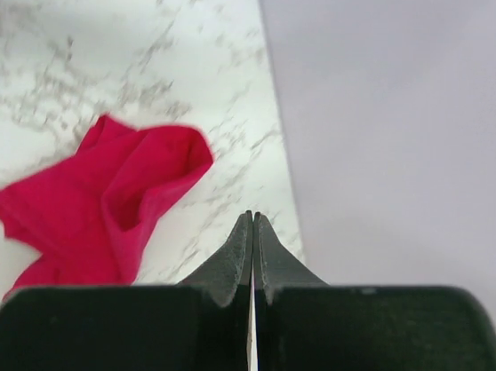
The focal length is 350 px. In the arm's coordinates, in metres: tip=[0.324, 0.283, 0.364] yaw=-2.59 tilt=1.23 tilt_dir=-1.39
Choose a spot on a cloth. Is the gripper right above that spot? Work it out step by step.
Cloth: pixel (91, 209)
Spot straight below the gripper: (41, 239)
Error right in the image ≈ 0.043 m
Error up in the image ≈ 0.034 m
Image right, in the arm's axes = (cos(yaw), sin(yaw)) = (cos(-2.59), sin(-2.59)) = (-0.852, -0.524)
Image up, in the arm's axes = (-sin(yaw), cos(yaw)) = (0.524, -0.852)
Move = error right · image right + error up · image up = 0.043 · (-0.852, -0.524) + 0.034 · (0.524, -0.852) = (-0.019, -0.052) m
Target = tip + move = (0.324, 0.283) + (-0.019, -0.052) = (0.305, 0.231) m
Distance to move = √((-0.019)² + (-0.052)²) = 0.055 m
Lined up (within 0.02 m)? 0.055 ≥ 0.02, so no
